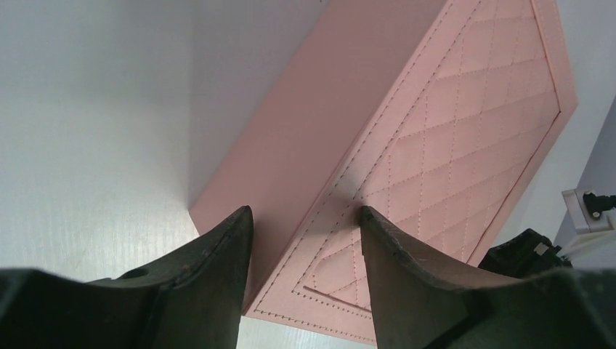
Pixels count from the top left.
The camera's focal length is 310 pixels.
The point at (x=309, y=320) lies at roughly 14.8 cm from the camera.
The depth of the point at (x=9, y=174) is 15.5 cm.
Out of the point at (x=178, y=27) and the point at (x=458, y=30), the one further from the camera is the point at (x=178, y=27).
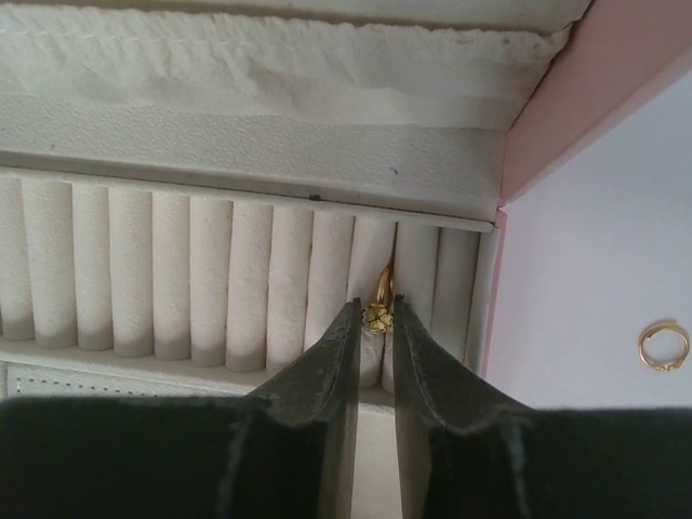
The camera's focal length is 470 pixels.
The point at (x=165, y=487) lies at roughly 3.1 cm from the camera.
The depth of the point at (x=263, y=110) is 12.0 cm.
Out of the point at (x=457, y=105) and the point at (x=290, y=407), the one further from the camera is the point at (x=457, y=105).
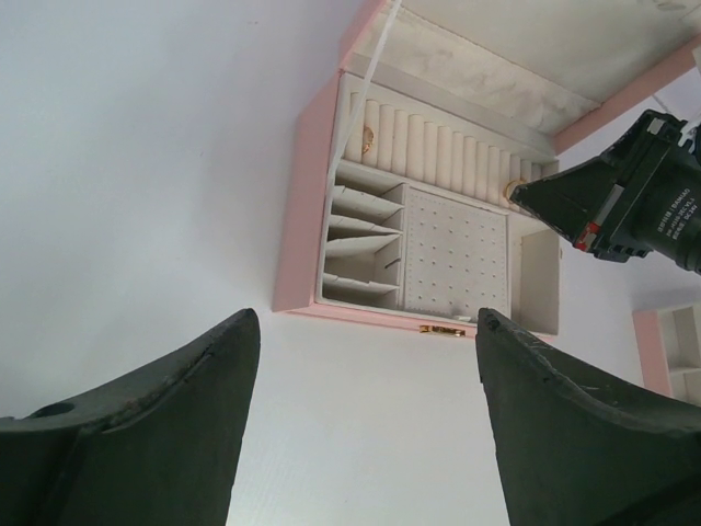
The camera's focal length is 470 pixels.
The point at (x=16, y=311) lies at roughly 29.8 cm from the camera.
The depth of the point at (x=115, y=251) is 32.7 cm.
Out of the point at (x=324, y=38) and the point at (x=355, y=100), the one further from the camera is the point at (x=324, y=38).
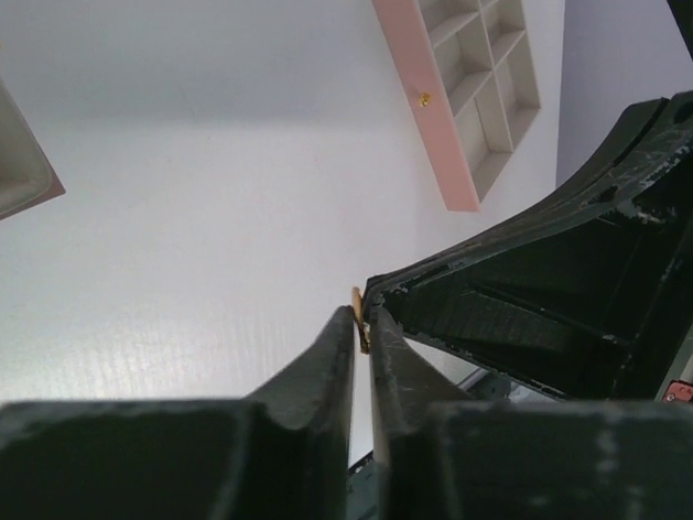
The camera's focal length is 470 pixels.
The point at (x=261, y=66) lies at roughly 25.7 cm from the camera.
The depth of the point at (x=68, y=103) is 19.3 cm.
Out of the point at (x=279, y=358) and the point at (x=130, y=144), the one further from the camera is the point at (x=279, y=358).
